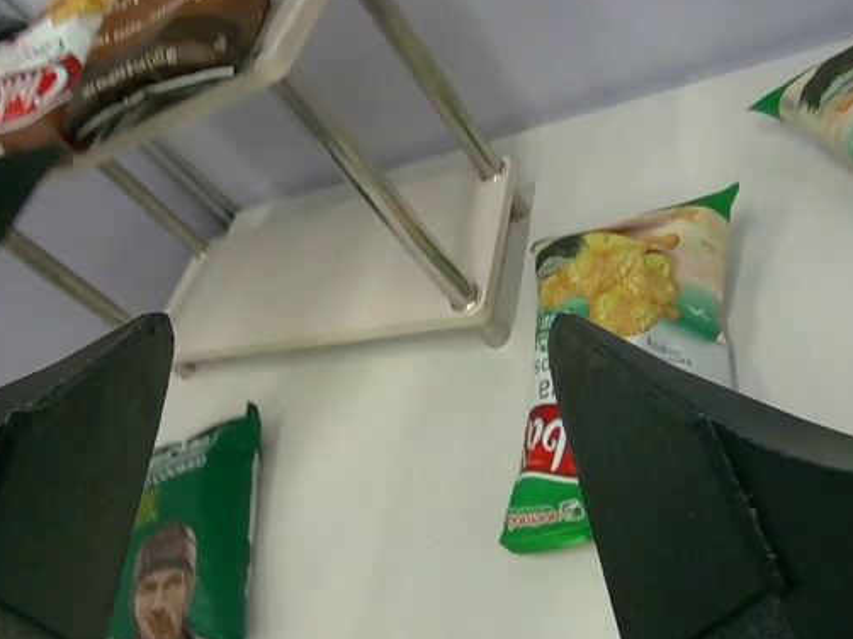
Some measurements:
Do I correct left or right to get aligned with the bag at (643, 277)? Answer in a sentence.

With respect to the fingers, the bag at (643, 277) is located on the right.

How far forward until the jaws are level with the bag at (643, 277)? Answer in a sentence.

The bag at (643, 277) lies ahead of the gripper tips, along the gripper axis, by 0.198 metres.

